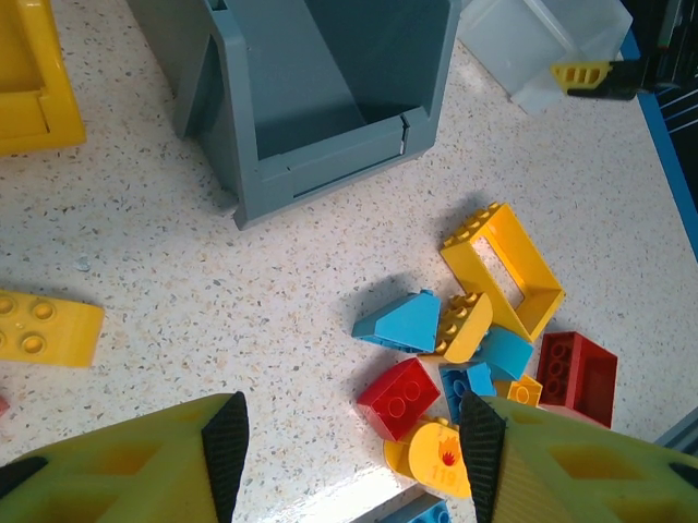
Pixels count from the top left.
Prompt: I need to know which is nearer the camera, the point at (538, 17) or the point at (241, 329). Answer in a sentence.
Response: For the point at (538, 17) versus the point at (241, 329), closer to the camera is the point at (241, 329).

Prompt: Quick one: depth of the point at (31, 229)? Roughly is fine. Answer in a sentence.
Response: Seen from the camera, the point at (31, 229) lies at a depth of 23 cm.

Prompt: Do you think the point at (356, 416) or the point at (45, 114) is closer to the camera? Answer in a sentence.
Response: In the comparison between the point at (356, 416) and the point at (45, 114), the closer to the camera is the point at (45, 114).

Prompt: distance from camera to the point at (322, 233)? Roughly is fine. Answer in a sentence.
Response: The point at (322, 233) sits 30 cm from the camera.

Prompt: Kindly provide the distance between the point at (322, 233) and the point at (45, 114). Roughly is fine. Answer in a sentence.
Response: The distance from the point at (322, 233) to the point at (45, 114) is 17 cm.

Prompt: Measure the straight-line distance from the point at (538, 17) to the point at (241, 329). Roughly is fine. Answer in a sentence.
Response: Going straight from the point at (538, 17) to the point at (241, 329) covers 35 cm.

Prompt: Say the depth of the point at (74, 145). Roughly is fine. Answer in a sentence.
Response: The distance from the camera to the point at (74, 145) comes out to 22 cm.

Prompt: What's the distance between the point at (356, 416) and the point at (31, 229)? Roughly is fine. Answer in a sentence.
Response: The actual distance between the point at (356, 416) and the point at (31, 229) is close to 22 cm.

